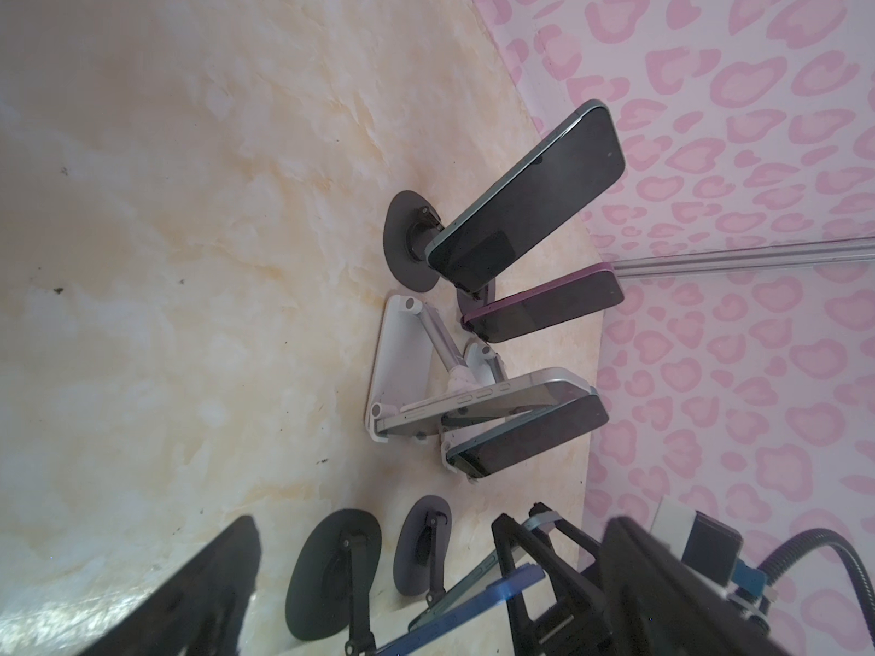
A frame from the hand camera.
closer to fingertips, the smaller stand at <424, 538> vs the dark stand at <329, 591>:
The dark stand.
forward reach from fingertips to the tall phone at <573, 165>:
204 millimetres.
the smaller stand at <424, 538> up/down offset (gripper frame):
Down: 234 millimetres.
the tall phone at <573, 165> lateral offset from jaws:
Right: 100 millimetres.
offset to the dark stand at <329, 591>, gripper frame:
Left: 71 millimetres / down: 190 millimetres / forward: 97 millimetres.
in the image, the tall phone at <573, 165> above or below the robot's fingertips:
Above.
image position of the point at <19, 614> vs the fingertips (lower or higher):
Lower.
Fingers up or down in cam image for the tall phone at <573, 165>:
Up.
